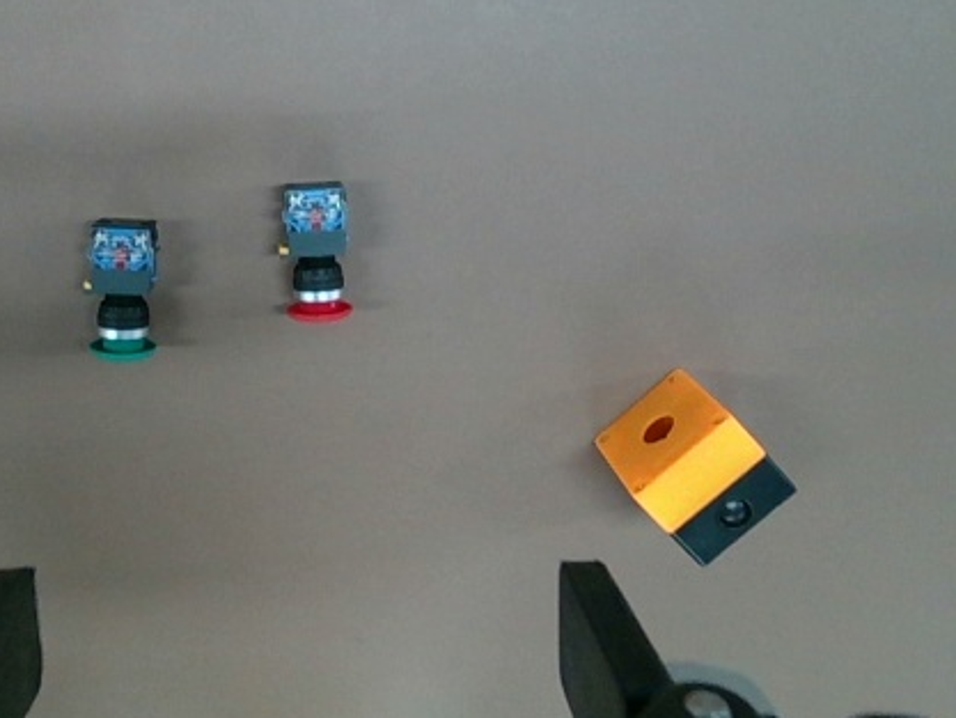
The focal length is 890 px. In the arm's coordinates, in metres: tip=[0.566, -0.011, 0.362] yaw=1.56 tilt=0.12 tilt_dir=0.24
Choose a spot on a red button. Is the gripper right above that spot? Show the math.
Red button: at (312, 264)
Spot straight below the gripper: (314, 223)
Offset right in the image ≈ -0.002 m
Offset up in the image ≈ -0.024 m
Image right, in the arm's axes = (cos(yaw), sin(yaw)) = (cos(1.56), sin(1.56)) = (0.011, 1.000)
Image up, in the arm's axes = (-sin(yaw), cos(yaw)) = (-1.000, 0.011)
Move = offset right × image right + offset up × image up = -0.002 × (0.011, 1.000) + (-0.024) × (-1.000, 0.011) = (0.024, -0.002) m
New position = tip + move = (0.566, -0.011) + (0.024, -0.002) = (0.590, -0.013) m
Length of the move = √(0.024² + (-0.002)²) = 0.024 m
Lined up (within 0.02 m)? 0.024 ≥ 0.02, so no
